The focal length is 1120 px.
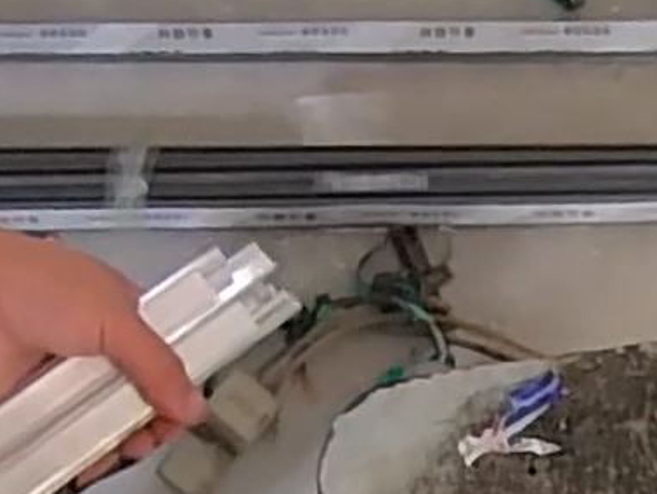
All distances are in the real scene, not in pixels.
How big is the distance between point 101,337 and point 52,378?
1.78 inches

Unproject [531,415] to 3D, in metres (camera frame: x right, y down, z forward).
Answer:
(0.101, 0.084, 0.558)

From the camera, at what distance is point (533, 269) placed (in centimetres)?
144.2

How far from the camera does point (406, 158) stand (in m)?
1.44

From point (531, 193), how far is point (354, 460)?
35.18 inches

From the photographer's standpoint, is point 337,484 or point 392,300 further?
point 392,300

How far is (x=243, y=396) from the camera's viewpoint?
4.342 ft

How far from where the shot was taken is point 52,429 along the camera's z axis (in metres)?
0.49

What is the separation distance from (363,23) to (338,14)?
0.118 ft

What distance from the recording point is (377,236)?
1.46 metres

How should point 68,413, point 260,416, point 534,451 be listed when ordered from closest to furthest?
point 68,413 → point 534,451 → point 260,416

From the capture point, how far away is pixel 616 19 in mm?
1489

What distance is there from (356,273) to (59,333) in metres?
1.00

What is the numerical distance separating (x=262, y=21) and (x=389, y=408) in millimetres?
1013

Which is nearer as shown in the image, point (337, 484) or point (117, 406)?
point (117, 406)

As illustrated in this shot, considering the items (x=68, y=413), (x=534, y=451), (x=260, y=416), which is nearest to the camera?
(x=68, y=413)

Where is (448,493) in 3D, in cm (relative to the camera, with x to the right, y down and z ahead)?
(5.9, 12.1, 55.4)

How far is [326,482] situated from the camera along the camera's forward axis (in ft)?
1.83

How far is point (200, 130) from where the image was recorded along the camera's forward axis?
1458 mm

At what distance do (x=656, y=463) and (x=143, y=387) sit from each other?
25.8 cm

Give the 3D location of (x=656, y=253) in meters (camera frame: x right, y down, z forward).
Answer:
(0.420, 0.009, 1.427)

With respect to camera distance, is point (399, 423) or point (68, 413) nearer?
point (68, 413)

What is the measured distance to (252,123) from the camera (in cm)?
147.2
